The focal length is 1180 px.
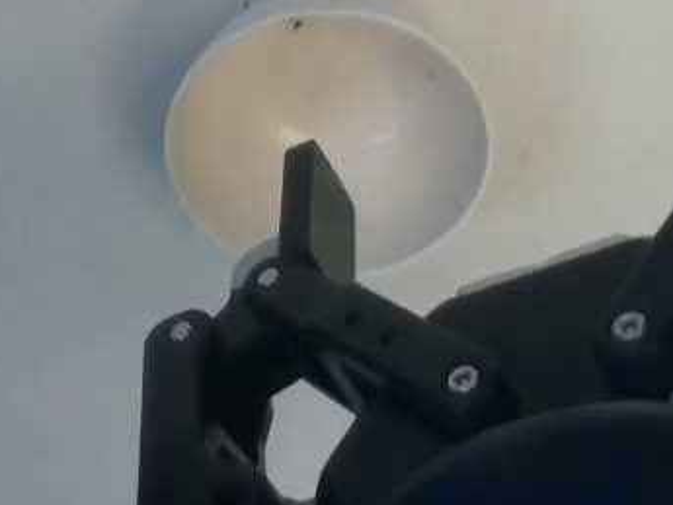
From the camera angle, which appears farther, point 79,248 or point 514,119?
point 79,248

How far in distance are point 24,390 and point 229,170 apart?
0.197m

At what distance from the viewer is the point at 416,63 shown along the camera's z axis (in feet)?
1.494

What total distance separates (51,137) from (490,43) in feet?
0.600

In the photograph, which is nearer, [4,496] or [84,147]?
[84,147]

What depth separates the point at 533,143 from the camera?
0.490 meters

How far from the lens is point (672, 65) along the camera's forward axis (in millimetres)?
466

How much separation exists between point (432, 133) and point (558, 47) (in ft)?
0.195

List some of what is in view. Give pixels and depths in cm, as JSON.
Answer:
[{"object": "bowl", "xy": [389, 104], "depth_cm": 46.9}]

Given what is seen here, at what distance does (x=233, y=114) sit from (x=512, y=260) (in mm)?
149

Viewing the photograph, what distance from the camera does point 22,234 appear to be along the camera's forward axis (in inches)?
20.65

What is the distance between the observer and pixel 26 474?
63.0 cm

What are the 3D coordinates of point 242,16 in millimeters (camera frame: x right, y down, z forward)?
(-33, -83, 419)

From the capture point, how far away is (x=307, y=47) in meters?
0.455

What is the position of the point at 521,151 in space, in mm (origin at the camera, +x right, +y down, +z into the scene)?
(77, -42, 493)

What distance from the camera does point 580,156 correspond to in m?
0.495

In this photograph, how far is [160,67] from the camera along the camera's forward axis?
0.469 m

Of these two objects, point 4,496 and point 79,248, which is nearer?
point 79,248
